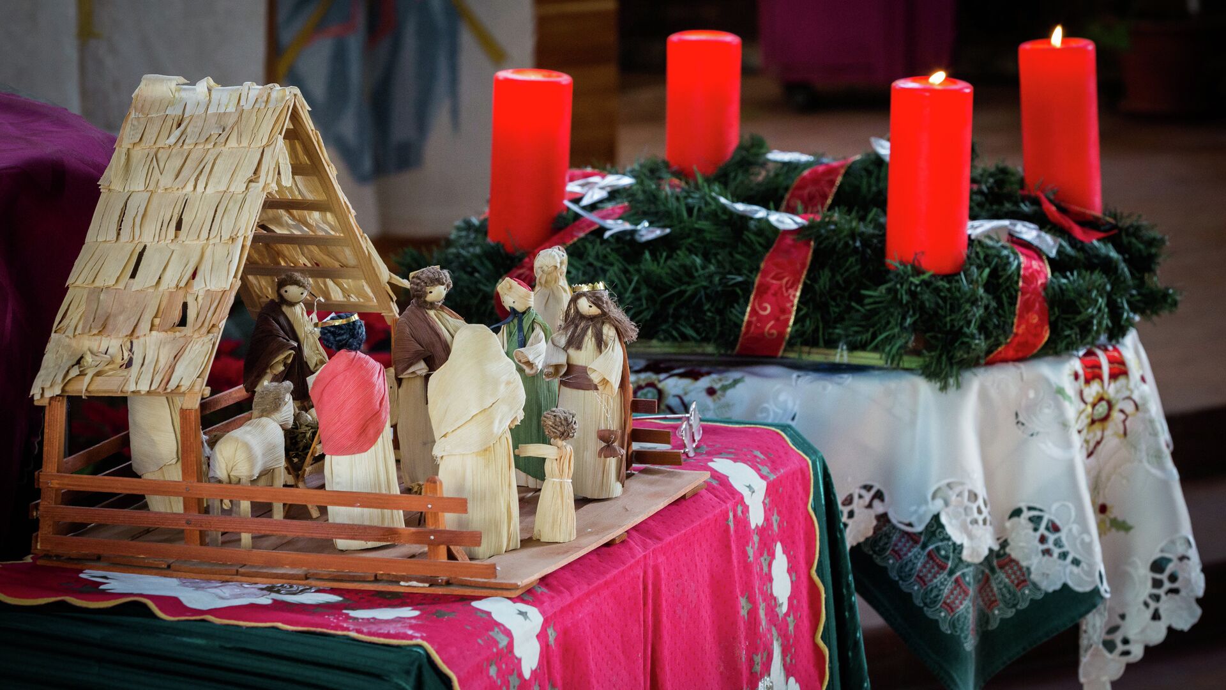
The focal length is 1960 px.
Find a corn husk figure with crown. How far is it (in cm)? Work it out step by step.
Pixel: (597, 386)
Endpoints: (592, 285), (602, 496)
Size in pixels = sqrt((602 - 592)^2 + (496 - 285)^2) = 211 px
True size: about 14.4 cm
Depth = focal length * true size / size in pixels = 1960 * 14.4 / 211 = 133.8 cm
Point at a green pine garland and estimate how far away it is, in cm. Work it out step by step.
Pixel: (839, 271)
Endpoints: (403, 253), (1176, 296)
Size in pixels = sqrt((1176 - 403)^2 + (296 - 253)^2) = 774 px
True size: about 66.2 cm
Depth = focal length * true size / size in pixels = 1960 * 66.2 / 774 = 167.6 cm
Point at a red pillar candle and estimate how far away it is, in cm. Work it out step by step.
Pixel: (930, 173)
Endpoints: (927, 269), (932, 75)
Size in pixels = sqrt((932 - 927)^2 + (269 - 75)^2) = 194 px
True size: about 16.1 cm
Depth = focal length * true size / size in pixels = 1960 * 16.1 / 194 = 162.7 cm
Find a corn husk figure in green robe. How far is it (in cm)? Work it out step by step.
Pixel: (532, 363)
Endpoints: (520, 280), (537, 486)
Size in pixels = sqrt((537 - 520)^2 + (486 - 280)^2) = 207 px
True size: about 14.4 cm
Depth = focal length * true size / size in pixels = 1960 * 14.4 / 207 = 136.3 cm
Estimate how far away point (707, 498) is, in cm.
137.2
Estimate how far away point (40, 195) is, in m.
1.404
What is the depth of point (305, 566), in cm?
120.7
